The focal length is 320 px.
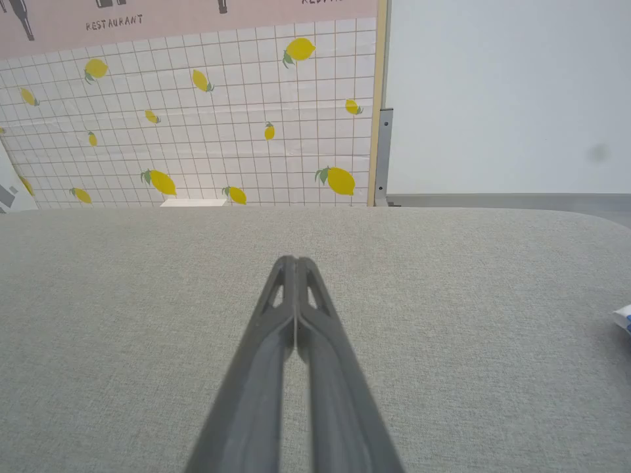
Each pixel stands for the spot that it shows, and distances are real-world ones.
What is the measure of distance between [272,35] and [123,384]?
826 millimetres

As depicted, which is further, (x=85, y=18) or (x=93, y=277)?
(x=85, y=18)

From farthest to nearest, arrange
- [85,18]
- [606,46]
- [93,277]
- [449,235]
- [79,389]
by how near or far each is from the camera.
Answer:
[606,46], [85,18], [449,235], [93,277], [79,389]

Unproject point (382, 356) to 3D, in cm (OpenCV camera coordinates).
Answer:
(5.2, 9.4, 26.0)

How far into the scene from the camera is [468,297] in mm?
314

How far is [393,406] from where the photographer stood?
0.743 ft

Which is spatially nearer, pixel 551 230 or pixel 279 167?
pixel 551 230

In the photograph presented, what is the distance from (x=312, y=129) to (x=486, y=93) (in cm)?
52.1

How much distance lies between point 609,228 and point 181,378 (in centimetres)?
53.0

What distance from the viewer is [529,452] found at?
20.3 cm

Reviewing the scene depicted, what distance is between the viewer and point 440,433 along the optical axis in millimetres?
212

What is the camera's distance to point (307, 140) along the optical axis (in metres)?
0.923

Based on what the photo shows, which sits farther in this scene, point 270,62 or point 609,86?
point 609,86

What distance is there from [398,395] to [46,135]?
127.2cm

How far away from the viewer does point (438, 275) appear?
0.342 m

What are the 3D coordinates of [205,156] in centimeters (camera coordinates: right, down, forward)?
(-33.4, -24.5, 97.1)

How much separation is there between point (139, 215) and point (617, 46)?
4.088 feet

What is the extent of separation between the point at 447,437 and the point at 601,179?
4.075 feet

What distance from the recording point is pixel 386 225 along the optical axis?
43.7 cm

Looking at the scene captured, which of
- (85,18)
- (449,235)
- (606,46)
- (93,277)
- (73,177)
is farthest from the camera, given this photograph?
(73,177)

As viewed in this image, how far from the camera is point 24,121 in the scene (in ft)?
3.131

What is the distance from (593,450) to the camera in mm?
203

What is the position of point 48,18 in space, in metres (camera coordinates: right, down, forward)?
(-0.721, -0.594, 0.790)
